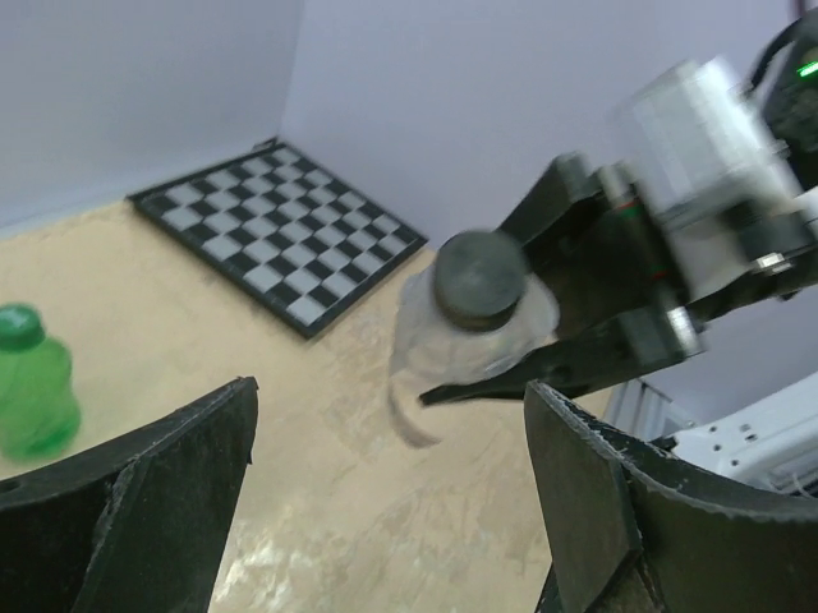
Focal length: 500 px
(1) is the green cap at <21, 326> sitting to the left of the fingers? (Y/N)
Solution: Y
(2) Please indicate whether the gripper jaws are to the right or left of the green bottle in the image.
Solution: right
